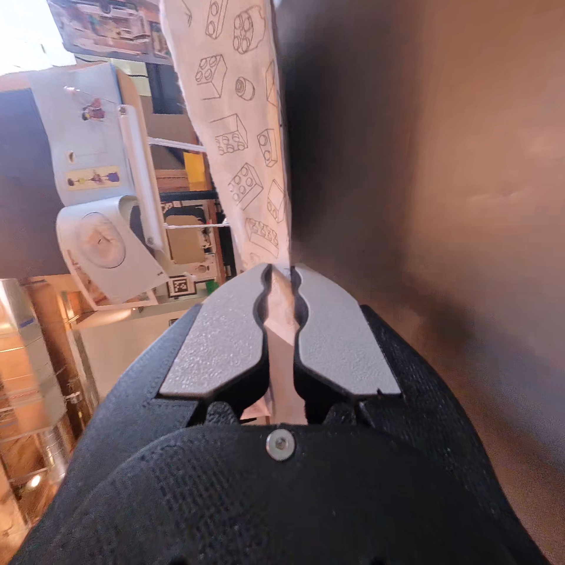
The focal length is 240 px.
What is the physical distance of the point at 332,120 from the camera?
151 millimetres

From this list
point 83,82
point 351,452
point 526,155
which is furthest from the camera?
point 83,82

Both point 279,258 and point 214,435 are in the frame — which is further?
point 279,258

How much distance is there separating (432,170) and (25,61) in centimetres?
83.4

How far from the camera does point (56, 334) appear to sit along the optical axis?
3.12 meters

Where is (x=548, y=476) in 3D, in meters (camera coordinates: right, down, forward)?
(0.086, 0.062, 0.076)

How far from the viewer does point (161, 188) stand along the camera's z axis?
2507mm

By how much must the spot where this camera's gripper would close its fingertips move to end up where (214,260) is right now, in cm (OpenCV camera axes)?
(-53.9, -16.1, 172.4)

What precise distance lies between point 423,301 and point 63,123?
534 millimetres

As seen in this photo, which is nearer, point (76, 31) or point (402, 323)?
point (402, 323)

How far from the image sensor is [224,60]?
0.11 meters

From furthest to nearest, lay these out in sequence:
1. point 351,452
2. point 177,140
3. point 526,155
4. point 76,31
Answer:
1. point 177,140
2. point 76,31
3. point 526,155
4. point 351,452

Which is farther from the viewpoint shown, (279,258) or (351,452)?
(279,258)

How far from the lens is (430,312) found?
107mm

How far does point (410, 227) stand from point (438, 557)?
0.11m

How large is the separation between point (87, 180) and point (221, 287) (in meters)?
0.42

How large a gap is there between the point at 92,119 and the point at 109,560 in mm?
501

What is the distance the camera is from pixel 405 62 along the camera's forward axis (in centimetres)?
9.9

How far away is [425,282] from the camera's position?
10.7cm

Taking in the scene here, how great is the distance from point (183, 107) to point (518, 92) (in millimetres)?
2738

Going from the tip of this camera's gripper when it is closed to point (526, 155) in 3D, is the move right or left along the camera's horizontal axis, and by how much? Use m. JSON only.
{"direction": "right", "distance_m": 0.072}

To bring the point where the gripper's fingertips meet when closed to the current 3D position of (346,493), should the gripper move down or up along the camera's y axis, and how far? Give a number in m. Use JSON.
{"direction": "down", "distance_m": 0.048}

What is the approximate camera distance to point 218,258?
1.65 m

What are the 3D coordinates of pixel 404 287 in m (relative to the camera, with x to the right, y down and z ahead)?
(0.061, 0.003, 0.119)

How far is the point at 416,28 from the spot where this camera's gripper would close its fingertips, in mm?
117

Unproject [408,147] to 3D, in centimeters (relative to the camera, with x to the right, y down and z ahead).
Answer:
(5.6, -5.9, 10.4)

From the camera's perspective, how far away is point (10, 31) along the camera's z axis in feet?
1.56
